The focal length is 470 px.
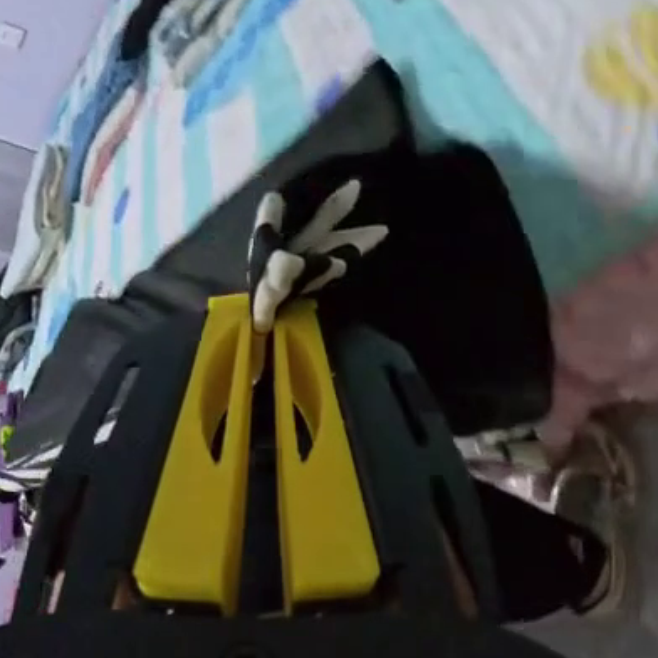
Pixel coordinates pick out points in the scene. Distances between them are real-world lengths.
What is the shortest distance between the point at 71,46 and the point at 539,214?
2061 mm

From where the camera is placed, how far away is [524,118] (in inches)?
8.88

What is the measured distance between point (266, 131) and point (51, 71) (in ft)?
6.114

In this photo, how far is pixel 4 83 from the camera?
157.4 centimetres

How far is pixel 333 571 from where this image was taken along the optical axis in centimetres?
6.3

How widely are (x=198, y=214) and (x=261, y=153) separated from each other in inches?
4.63

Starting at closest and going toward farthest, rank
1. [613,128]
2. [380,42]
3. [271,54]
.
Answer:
1. [613,128]
2. [380,42]
3. [271,54]

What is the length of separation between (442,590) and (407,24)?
1.171ft

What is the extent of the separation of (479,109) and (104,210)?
2.650ft

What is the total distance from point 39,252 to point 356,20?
3.402 ft

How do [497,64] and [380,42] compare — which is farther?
[380,42]

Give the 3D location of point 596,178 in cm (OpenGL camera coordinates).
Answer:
(13.4, 7.2, -21.0)

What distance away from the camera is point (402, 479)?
0.250 ft

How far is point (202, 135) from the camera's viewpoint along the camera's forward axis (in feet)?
1.777

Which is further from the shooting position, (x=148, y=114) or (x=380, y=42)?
(x=148, y=114)

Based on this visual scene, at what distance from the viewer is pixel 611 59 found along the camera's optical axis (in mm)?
191

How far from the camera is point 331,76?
0.372m

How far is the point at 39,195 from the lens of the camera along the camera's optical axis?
1.047 meters

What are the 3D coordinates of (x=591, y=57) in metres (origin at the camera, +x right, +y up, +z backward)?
(0.137, 0.132, -0.197)

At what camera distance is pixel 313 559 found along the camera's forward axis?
6.4 cm

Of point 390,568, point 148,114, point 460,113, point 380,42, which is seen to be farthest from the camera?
point 148,114

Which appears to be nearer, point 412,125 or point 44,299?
point 412,125

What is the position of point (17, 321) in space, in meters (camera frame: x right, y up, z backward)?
(-0.881, 0.015, -1.159)
